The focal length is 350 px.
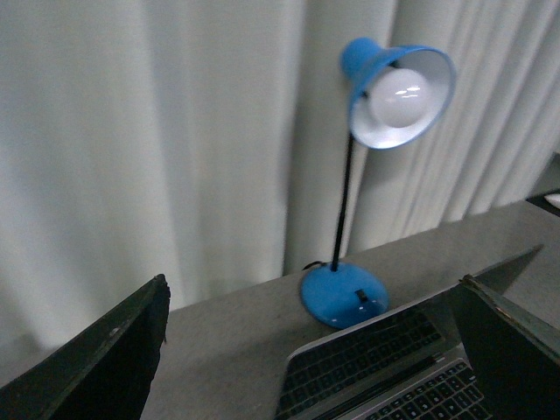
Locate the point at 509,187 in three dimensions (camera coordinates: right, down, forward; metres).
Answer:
(0.559, -0.067, 0.841)

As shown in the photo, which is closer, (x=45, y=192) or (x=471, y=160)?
(x=45, y=192)

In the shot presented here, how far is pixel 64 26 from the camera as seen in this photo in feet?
1.01

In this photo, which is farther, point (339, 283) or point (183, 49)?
point (339, 283)

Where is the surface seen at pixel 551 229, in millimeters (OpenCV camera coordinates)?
(638, 34, 811)

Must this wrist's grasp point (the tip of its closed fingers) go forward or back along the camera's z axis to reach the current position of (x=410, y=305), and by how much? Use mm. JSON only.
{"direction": "forward", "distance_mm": 193}

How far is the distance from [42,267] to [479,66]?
2.227ft

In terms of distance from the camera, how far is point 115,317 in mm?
78

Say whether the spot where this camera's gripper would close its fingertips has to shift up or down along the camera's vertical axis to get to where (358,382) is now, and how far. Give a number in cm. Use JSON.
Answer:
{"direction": "down", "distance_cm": 16.4}

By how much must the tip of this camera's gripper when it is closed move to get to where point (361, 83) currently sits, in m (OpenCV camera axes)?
(0.070, -0.148, 0.232)

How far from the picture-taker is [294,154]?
1.645 ft

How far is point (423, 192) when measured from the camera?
26.46 inches

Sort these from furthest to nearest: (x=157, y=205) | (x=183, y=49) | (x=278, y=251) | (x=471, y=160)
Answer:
(x=471, y=160), (x=278, y=251), (x=157, y=205), (x=183, y=49)

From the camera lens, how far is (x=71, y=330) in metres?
0.47

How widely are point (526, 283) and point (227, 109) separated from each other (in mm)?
607

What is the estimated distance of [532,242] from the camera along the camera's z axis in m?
0.76

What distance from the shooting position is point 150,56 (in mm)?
341

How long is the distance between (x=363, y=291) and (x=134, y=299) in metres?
0.51

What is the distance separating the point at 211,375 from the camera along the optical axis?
1.460 ft

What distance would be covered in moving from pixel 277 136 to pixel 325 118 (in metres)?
0.08

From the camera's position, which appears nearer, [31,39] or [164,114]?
[31,39]

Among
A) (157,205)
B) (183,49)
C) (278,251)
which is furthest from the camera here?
(278,251)

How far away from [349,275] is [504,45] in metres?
0.44

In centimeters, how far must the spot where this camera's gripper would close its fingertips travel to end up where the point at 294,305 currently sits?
47.5

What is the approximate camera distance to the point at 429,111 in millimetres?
370

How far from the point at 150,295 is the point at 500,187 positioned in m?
0.93

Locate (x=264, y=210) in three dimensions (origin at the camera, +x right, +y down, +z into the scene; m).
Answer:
(-0.022, -0.007, 0.510)
